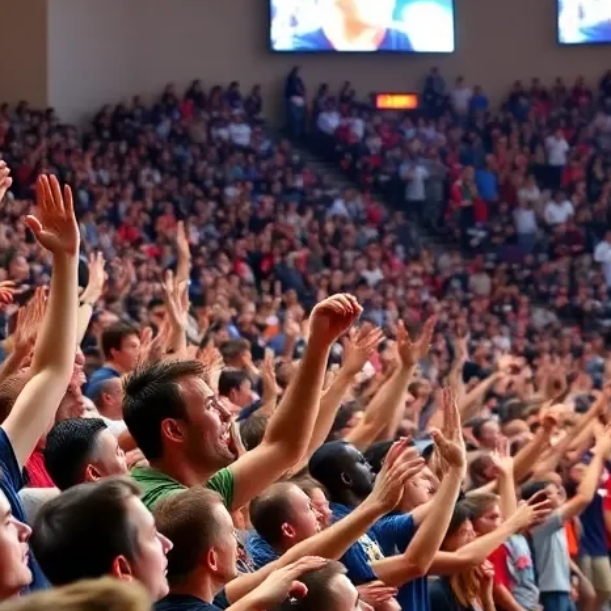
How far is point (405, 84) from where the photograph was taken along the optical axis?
2423 cm

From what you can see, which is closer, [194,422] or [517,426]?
[194,422]

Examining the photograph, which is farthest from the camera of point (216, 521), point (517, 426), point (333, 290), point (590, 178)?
point (590, 178)

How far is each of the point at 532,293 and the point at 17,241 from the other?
1002cm

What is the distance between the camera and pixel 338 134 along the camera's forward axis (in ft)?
76.2

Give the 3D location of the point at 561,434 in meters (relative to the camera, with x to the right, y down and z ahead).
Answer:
(1.43, 0.72, 9.57)

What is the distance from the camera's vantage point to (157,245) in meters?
17.9

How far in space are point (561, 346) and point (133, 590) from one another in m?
16.9

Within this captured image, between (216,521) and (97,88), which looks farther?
(97,88)

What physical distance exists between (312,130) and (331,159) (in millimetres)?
501

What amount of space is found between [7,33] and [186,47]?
3.03 metres

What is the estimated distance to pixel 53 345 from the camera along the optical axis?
12.7 ft

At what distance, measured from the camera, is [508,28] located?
2416 centimetres

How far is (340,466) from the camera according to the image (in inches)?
224

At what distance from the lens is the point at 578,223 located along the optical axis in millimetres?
22377

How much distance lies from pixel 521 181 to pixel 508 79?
206 cm

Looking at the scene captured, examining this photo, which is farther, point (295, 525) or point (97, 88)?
point (97, 88)

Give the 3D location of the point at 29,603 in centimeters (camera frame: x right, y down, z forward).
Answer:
(-34, 36, 206)

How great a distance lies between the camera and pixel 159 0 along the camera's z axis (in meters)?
22.9

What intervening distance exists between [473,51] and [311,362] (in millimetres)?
20488

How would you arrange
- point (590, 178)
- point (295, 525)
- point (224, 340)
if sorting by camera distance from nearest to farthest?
point (295, 525) → point (224, 340) → point (590, 178)

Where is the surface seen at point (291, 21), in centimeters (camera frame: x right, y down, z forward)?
(-19, -398, 2346)

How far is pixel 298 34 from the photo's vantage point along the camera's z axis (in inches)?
923
